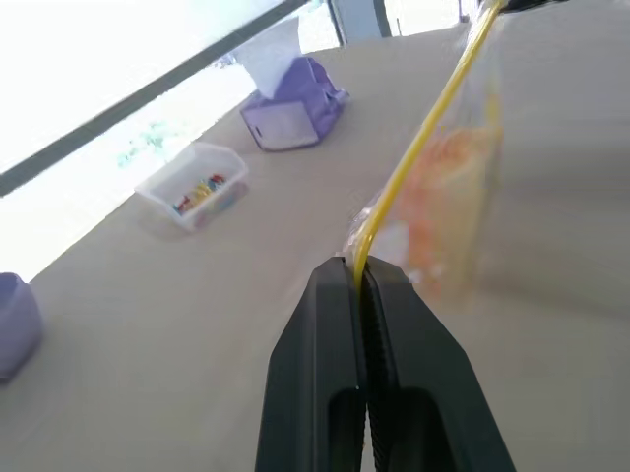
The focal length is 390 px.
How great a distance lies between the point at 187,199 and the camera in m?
0.487

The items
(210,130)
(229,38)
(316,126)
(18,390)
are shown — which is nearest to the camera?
(18,390)

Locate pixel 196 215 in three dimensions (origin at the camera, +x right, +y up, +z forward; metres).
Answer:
(-0.129, 0.029, 0.431)

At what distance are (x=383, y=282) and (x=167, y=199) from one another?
466mm

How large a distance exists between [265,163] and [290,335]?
1.521 ft

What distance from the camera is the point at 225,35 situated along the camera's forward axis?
3.100 feet

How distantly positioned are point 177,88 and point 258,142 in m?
0.514

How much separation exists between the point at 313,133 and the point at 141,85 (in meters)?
0.536

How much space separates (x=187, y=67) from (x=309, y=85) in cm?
50.6

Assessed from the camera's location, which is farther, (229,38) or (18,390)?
(229,38)

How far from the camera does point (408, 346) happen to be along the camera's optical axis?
0.065 metres

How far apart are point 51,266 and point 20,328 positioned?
0.610ft

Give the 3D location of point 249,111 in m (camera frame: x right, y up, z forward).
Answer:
(-0.080, 0.166, 0.492)

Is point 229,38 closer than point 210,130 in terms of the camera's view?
No

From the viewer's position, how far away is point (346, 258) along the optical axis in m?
0.094

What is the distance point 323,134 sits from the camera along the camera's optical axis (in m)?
0.503

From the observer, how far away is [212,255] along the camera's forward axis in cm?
40.0

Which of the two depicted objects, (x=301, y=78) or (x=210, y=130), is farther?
(x=210, y=130)

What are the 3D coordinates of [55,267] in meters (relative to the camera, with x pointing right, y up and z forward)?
(-0.342, -0.035, 0.514)

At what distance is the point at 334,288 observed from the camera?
0.078 meters

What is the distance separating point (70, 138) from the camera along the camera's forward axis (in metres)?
0.751

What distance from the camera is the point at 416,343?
0.066 meters

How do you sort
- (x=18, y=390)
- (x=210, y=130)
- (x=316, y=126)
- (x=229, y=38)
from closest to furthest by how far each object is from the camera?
(x=18, y=390)
(x=316, y=126)
(x=210, y=130)
(x=229, y=38)
